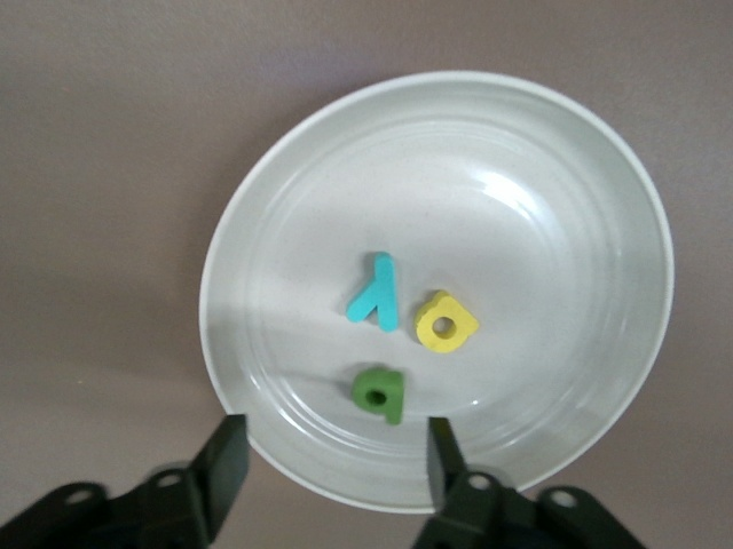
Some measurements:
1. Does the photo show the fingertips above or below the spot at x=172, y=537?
Above.
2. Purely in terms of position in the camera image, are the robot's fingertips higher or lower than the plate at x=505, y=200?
Lower.
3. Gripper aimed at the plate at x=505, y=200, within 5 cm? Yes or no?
No
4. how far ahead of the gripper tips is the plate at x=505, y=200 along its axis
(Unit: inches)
Roughly 1.4 in.
